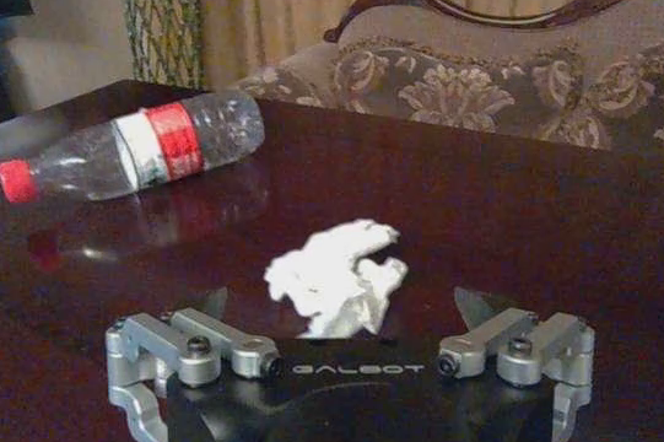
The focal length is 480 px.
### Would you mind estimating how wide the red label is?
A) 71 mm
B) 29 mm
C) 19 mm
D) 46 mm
B)

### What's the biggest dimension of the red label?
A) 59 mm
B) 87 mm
A)

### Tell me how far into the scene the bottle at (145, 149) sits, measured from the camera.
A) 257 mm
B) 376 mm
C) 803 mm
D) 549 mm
B)

